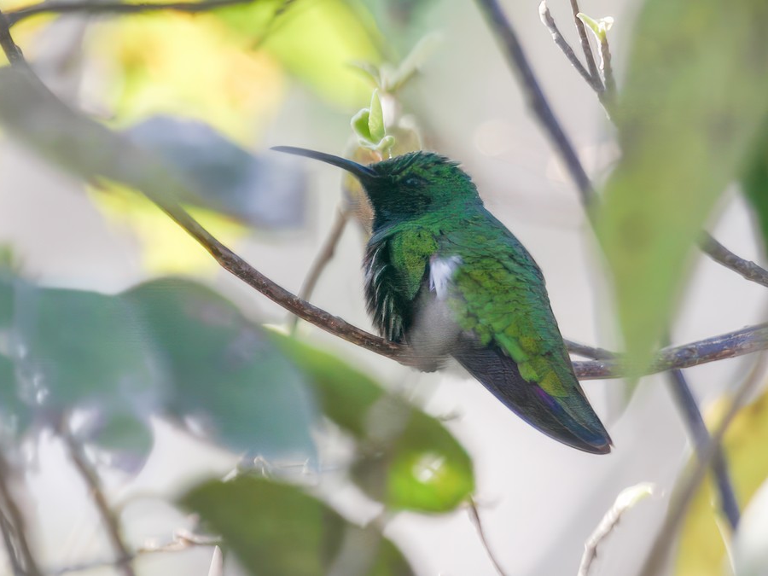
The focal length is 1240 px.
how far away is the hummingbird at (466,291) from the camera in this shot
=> 27.6 centimetres.
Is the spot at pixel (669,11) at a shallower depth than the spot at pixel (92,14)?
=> Yes.
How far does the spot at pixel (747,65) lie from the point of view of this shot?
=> 14.8 centimetres.
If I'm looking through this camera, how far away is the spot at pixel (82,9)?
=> 26.5 centimetres.
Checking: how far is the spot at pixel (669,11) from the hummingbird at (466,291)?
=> 13.0 centimetres.
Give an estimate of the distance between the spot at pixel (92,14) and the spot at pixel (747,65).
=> 15.5 centimetres.
